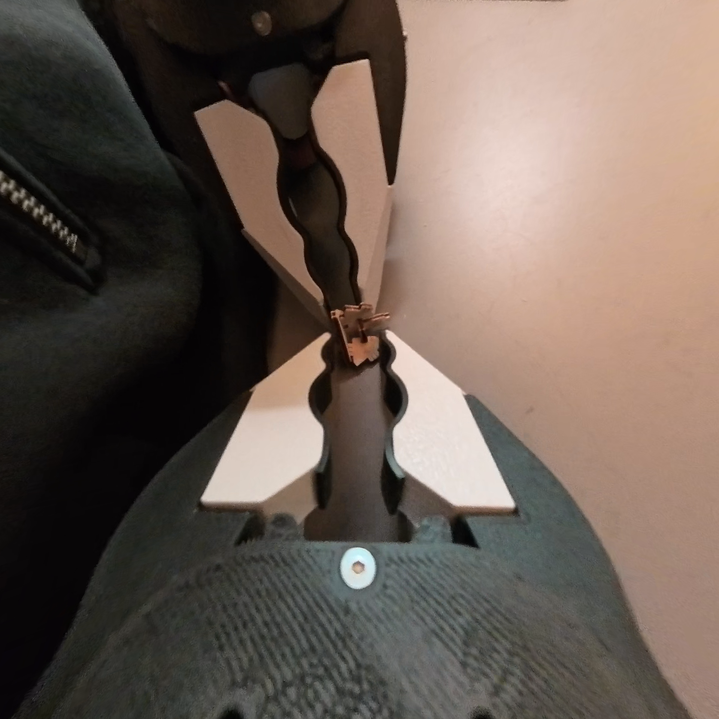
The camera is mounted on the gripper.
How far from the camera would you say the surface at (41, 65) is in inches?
3.9 inches.
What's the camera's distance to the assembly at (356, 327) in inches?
5.9 inches.
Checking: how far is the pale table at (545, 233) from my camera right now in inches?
5.7 inches.
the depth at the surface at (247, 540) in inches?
2.4 inches.
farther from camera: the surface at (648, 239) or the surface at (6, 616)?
The surface at (648, 239).
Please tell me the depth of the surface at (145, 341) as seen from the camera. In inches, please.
4.4 inches.
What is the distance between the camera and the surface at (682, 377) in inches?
4.5 inches.
